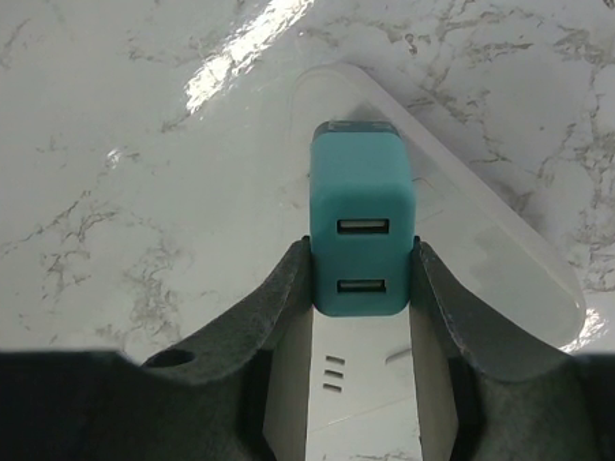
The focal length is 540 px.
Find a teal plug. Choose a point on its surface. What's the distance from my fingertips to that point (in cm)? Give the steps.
Where the fingertips would meet: at (362, 253), depth ≈ 14.9 cm
Teal plug: at (362, 194), depth ≈ 13.0 cm
Forward = object depth − fingertip depth = 13.0 − 14.9 = -1.9 cm
Right of the fingertips ≈ 0.0 cm
Down from the fingertips ≈ -1.7 cm
Straight-line distance = √(forward² + right² + down²) = √((-1.9)² + 0.0² + (-1.7)²) = 2.5 cm
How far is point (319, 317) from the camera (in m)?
0.242
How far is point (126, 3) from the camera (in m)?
0.210
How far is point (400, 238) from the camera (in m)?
0.132
